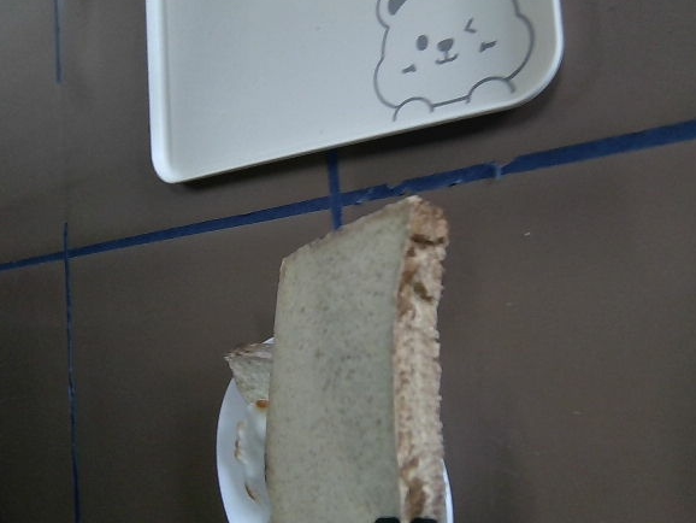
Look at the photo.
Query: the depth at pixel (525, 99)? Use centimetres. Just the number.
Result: 32.1
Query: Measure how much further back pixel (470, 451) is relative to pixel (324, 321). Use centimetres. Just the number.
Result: 18.2
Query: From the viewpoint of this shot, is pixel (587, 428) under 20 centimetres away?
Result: No.
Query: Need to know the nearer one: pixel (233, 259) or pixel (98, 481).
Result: pixel (233, 259)
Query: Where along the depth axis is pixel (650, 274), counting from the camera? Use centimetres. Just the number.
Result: 29.1
